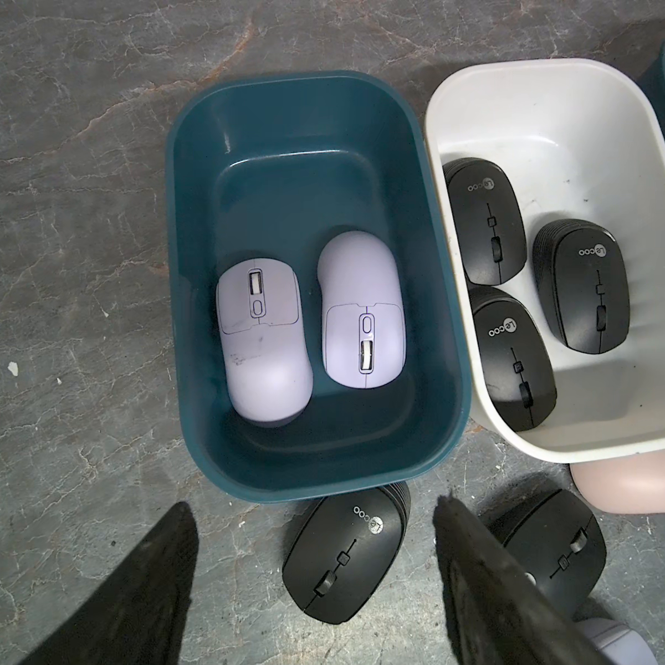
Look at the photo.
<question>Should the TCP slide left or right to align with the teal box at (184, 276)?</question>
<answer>left</answer>
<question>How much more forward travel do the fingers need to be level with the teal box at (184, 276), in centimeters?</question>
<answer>15.0 cm</answer>
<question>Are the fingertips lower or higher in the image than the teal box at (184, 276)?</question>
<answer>lower</answer>
